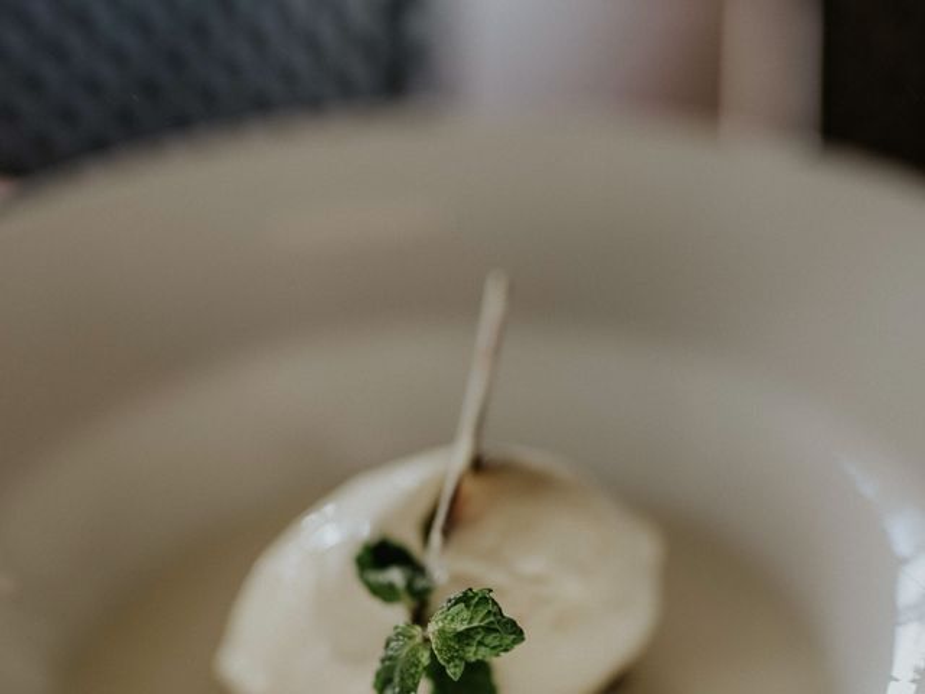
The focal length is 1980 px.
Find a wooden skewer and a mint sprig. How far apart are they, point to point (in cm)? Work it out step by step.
Wooden skewer: pixel (471, 409), depth ≈ 33.7 cm
Mint sprig: pixel (471, 631), depth ≈ 29.5 cm
Offset in the image plane ≈ 3.2 cm
Depth offset = 33.7 − 29.5 = 4.2 cm
Total distance = √(offset in the image plane² + depth offset²) = √(3.2² + 4.2²) = 5.3 cm
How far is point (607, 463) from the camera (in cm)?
38.0
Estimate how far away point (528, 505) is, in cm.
33.5
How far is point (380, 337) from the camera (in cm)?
39.7
